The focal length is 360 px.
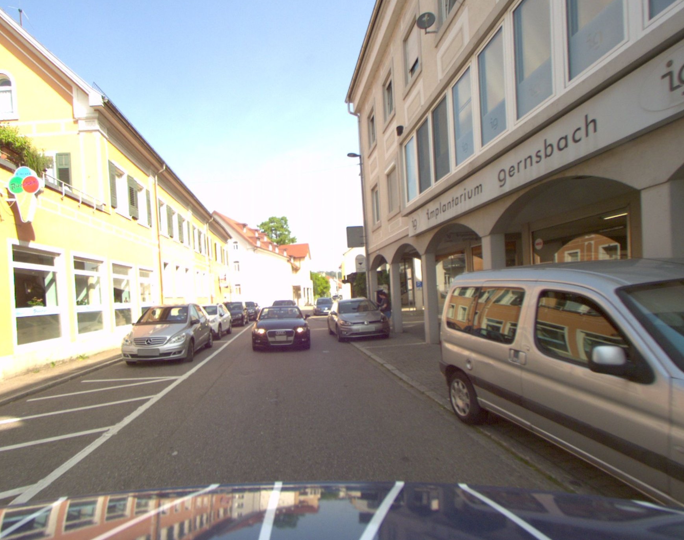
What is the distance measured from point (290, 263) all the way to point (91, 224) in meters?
56.8

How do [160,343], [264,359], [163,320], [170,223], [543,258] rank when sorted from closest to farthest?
1. [160,343]
2. [264,359]
3. [163,320]
4. [543,258]
5. [170,223]

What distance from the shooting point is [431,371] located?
7796mm

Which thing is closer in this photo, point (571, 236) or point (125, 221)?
point (571, 236)

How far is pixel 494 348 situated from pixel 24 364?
369 inches

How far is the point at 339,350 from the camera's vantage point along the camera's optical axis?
36.9 feet

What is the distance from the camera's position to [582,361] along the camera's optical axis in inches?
132

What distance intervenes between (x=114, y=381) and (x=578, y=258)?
12692 mm

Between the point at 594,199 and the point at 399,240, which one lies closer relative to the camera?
the point at 594,199

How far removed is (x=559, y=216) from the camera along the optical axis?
32.9 ft

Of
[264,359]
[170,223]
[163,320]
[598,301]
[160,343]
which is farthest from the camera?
[170,223]

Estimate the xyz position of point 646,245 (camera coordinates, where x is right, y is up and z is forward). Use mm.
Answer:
(3286, 236, 4708)

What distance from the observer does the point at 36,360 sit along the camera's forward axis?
24.0 feet

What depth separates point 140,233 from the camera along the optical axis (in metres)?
14.5

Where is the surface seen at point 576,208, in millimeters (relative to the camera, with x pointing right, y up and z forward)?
(4965, 1287, 9090)

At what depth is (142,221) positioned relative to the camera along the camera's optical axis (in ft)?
50.1

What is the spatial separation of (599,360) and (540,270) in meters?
8.41

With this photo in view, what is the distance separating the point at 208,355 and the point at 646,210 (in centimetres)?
1002

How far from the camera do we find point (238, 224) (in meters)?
52.6

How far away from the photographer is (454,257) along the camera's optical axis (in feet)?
53.0

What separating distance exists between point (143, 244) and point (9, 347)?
8.69 meters

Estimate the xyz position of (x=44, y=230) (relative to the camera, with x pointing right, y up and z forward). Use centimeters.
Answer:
(-776, 108, 824)

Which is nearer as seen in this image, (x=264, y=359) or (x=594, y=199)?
(x=594, y=199)
